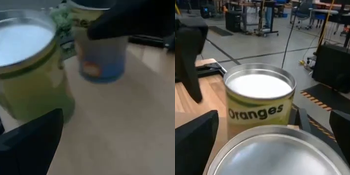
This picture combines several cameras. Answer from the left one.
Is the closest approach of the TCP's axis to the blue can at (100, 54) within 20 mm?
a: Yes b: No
b: No

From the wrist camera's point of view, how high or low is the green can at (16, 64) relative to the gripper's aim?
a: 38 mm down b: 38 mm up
b: 38 mm up

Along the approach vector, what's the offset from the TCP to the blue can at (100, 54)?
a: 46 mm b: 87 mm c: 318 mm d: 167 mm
b: 87 mm

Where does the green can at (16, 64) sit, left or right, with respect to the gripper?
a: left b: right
a: left

